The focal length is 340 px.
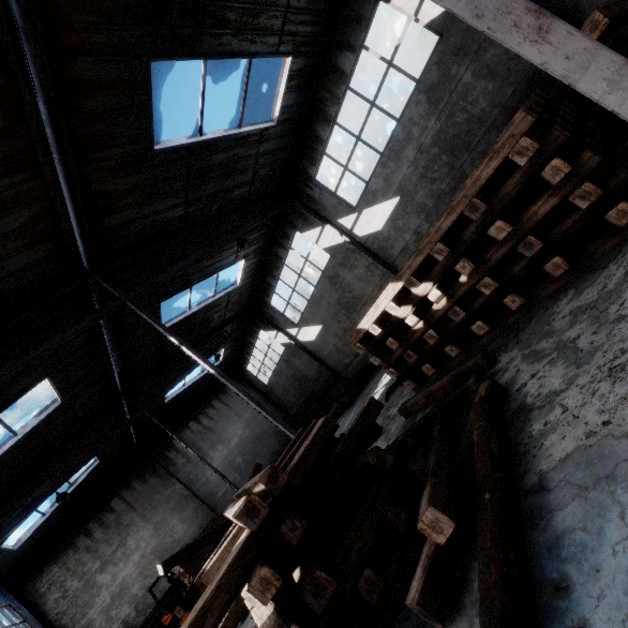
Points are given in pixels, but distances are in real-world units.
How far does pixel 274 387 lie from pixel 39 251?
18384 mm

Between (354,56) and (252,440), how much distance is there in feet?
72.0

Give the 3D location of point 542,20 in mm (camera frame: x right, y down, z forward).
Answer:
(1577, -2011, 2411)

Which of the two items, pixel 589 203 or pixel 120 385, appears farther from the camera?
pixel 120 385

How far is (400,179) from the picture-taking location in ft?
38.2

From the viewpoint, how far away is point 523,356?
14.9 feet

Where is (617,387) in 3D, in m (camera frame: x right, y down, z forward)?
(2.49, 0.61, 2.75)

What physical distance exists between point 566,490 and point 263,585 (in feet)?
8.86

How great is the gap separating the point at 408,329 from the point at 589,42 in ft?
17.4

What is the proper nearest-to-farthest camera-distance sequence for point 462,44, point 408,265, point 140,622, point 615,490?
point 615,490
point 408,265
point 462,44
point 140,622

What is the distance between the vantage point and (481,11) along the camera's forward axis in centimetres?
255

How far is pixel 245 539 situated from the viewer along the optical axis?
3.47 metres

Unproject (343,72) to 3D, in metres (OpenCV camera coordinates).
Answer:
(0.91, -7.39, 10.78)

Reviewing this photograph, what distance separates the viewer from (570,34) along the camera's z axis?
2375 mm

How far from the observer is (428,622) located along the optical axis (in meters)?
2.76

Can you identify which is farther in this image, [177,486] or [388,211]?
[177,486]

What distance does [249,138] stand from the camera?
35.4ft

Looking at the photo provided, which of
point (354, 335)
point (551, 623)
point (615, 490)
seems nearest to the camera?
point (551, 623)

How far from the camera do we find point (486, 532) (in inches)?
95.9

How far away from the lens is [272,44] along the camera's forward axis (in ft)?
29.9

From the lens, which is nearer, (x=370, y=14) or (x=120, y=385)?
(x=370, y=14)

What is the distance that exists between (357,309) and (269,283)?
518cm

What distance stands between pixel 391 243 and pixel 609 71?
1085 cm
